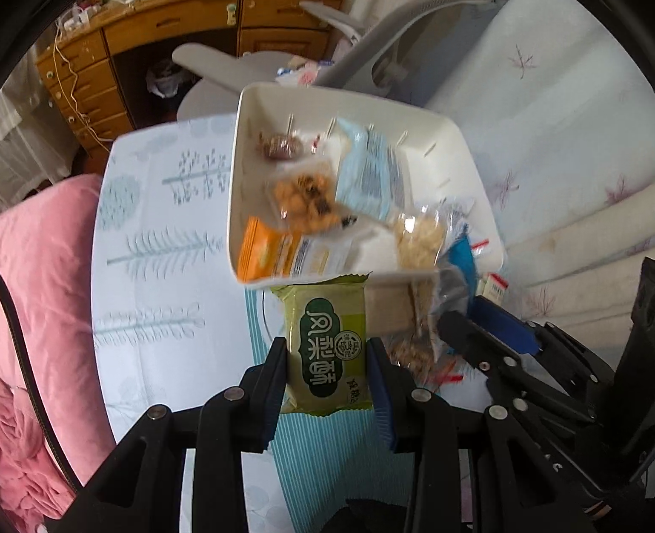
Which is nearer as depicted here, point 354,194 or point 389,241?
point 354,194

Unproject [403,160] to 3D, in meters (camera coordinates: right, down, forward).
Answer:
(0.117, -0.166, 0.374)

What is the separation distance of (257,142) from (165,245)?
0.576 ft

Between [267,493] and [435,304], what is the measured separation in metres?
0.30

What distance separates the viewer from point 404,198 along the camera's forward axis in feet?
1.11

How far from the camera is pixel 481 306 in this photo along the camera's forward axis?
152 millimetres

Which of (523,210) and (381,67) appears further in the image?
(381,67)

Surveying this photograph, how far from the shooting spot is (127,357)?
0.738 ft

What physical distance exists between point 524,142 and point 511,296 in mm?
283

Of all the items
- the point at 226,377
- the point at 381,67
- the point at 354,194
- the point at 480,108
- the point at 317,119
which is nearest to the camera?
the point at 226,377

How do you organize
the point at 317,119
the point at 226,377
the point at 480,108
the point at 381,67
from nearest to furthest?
the point at 226,377 < the point at 317,119 < the point at 480,108 < the point at 381,67

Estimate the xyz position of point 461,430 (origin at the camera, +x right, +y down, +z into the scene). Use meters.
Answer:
(0.044, 0.052, 0.064)

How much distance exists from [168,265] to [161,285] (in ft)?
0.08

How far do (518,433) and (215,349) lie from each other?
10.86 inches

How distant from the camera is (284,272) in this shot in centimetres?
22.8

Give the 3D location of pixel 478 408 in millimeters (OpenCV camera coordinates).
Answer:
(238, 219, 318)

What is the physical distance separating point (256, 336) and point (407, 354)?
0.17m

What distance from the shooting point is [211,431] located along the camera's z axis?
5.8 centimetres

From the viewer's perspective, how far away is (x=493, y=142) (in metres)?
0.40

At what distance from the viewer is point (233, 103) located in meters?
0.57

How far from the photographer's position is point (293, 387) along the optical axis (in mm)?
108

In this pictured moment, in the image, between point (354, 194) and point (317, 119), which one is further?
point (317, 119)

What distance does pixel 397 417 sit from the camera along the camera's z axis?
7.1cm
